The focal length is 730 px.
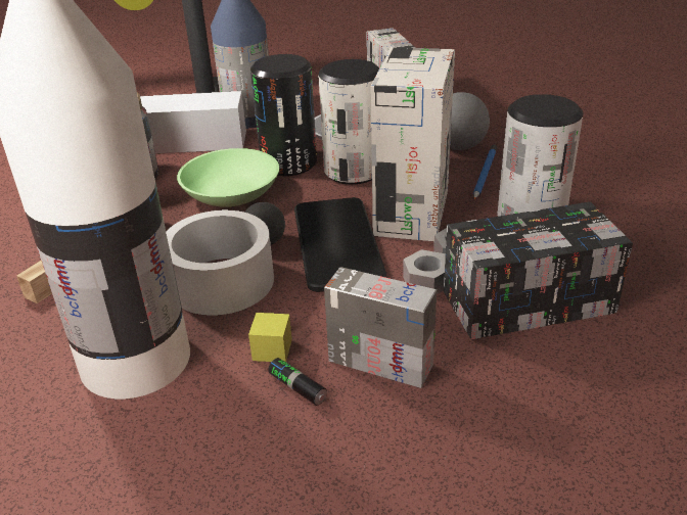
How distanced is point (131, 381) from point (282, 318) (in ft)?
0.407

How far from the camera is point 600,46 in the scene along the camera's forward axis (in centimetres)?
113.8

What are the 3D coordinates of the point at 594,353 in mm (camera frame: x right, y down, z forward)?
(195, 74, 571)

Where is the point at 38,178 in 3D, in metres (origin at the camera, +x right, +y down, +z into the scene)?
(-0.187, -0.048, 0.441)

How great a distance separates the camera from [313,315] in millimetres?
621

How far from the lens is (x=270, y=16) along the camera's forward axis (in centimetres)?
134.0

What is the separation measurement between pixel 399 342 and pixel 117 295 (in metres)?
0.201

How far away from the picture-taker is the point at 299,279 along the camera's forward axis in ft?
2.178

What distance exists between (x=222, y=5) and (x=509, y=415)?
60.5 cm

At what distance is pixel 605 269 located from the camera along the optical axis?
0.578 metres

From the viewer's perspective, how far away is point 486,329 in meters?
0.585

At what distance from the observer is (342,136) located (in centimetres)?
77.0

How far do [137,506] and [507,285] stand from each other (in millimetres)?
310

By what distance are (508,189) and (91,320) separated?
0.397 metres

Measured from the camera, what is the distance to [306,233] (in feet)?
2.336

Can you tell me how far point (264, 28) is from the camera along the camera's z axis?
0.891m

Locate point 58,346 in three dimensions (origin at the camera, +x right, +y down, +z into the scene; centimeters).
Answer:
(-23.6, 7.4, 59.8)
